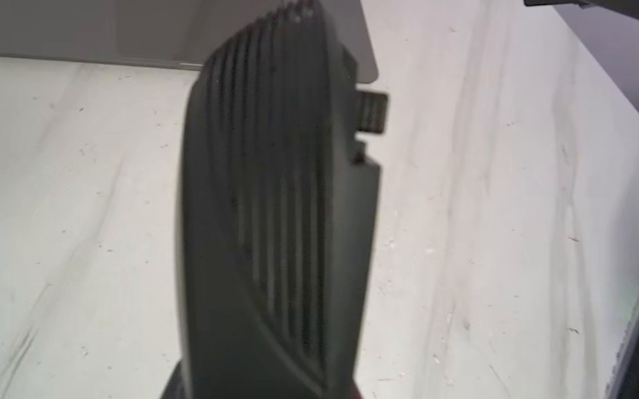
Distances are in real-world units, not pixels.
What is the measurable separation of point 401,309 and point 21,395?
0.25m

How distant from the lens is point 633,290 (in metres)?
0.51

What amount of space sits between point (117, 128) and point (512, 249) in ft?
1.13

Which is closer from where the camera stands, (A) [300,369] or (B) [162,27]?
(A) [300,369]

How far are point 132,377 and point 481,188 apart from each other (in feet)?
1.06

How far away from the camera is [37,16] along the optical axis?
27.1cm

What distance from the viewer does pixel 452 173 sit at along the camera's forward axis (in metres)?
0.43

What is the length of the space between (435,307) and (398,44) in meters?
0.22

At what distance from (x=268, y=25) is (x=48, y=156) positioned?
0.25m

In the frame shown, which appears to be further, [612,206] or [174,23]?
[612,206]

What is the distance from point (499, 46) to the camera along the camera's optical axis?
0.53m

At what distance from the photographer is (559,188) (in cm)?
50.4

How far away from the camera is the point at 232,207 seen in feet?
0.20

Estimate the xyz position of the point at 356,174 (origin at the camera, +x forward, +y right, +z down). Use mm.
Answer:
(61, 4, -3)

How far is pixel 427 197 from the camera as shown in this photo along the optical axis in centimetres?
41.1

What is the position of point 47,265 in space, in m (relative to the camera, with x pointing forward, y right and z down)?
(0.255, -0.152, 0.034)

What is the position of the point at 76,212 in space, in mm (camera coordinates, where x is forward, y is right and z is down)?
(268, -145, 7)

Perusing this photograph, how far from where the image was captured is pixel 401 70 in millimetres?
437

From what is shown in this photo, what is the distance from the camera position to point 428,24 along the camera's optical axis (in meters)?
0.48

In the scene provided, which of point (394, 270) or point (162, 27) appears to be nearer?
point (162, 27)

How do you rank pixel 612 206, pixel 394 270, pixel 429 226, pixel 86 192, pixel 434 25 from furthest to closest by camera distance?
pixel 612 206, pixel 434 25, pixel 429 226, pixel 394 270, pixel 86 192

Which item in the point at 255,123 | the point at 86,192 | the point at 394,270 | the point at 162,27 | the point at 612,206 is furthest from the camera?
the point at 612,206

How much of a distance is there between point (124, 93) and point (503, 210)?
1.120 feet
